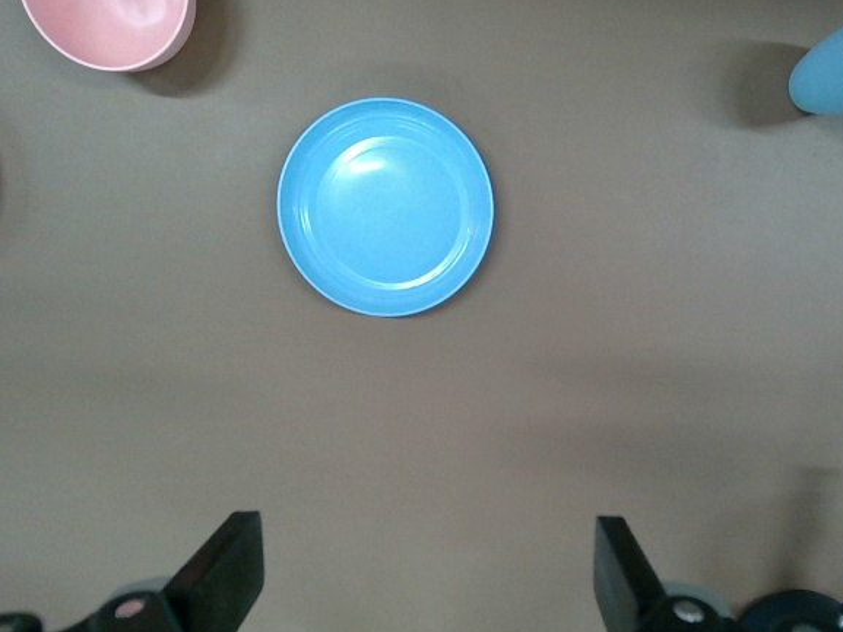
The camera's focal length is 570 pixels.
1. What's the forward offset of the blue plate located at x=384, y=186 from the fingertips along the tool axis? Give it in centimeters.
Approximately 39.0 cm
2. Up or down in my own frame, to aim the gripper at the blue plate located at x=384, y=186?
Up
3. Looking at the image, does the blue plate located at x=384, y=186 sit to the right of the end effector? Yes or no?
No
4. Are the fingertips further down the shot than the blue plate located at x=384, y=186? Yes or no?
Yes
